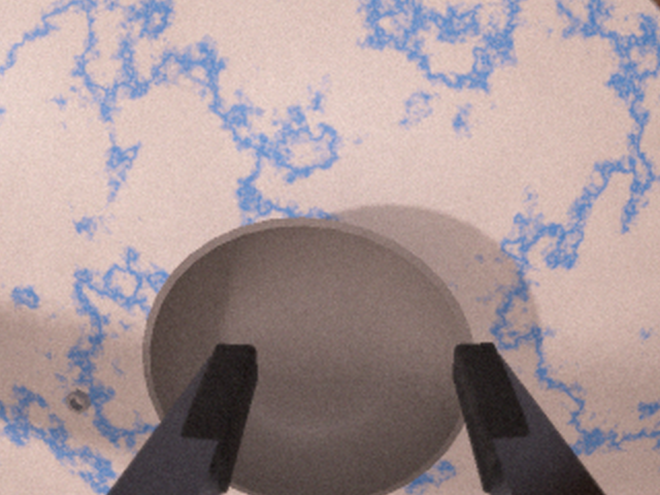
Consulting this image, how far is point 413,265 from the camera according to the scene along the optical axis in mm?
201

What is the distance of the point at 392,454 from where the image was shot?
0.771 feet

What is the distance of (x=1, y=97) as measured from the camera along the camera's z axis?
219mm

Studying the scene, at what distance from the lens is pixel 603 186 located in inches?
8.48

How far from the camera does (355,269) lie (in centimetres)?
22.2

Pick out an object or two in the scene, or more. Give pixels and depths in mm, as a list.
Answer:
- nut (75, 405): 254 mm
- bowl (318, 353): 236 mm

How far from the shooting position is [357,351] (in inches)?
9.26

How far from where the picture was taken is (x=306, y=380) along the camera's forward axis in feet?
0.788

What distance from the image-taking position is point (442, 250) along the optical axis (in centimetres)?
22.6
